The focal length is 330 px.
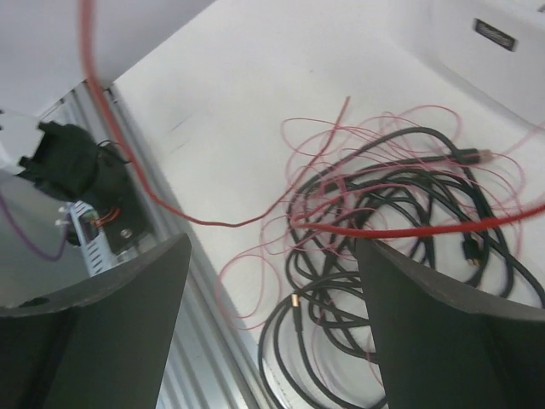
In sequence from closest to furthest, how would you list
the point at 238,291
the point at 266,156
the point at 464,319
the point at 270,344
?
the point at 464,319
the point at 270,344
the point at 238,291
the point at 266,156

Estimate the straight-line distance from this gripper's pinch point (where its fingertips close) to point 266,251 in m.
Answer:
0.260

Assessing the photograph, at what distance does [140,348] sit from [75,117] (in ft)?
2.198

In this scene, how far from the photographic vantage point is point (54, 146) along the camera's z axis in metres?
0.390

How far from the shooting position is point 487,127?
0.376 meters

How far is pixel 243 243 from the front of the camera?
1.381 feet

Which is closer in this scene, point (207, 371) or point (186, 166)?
point (207, 371)

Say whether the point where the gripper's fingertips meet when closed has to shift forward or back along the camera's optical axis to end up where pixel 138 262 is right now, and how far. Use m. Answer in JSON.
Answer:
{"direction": "back", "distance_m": 0.041}

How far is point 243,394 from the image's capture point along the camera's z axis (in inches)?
13.88

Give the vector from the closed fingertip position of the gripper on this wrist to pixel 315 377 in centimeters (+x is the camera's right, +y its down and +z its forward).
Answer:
(4.1, 14.2, 16.3)

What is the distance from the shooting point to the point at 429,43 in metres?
0.443

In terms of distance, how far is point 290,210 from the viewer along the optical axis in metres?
0.412

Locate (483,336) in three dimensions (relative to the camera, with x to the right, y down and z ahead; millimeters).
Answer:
(39, 23, 60)

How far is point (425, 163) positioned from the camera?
0.382 metres

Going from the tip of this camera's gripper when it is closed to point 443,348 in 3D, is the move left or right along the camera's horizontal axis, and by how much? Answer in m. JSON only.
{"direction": "right", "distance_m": 0.040}

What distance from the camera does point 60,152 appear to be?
39.3cm

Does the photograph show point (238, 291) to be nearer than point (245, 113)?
Yes

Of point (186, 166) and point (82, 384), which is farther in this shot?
point (186, 166)

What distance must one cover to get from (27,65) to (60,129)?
1.050ft

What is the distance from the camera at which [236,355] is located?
371 mm

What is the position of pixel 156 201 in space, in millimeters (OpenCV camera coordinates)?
(-174, -11, 491)

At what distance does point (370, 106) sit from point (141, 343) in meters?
0.415

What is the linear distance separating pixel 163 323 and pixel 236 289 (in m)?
0.287

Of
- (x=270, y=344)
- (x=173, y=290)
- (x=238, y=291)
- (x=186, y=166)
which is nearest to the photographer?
(x=173, y=290)

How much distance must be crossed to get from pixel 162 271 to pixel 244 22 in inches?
22.99

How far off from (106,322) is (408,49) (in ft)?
1.634

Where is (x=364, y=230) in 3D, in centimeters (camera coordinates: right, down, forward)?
(10.2, 2.4, 37.4)
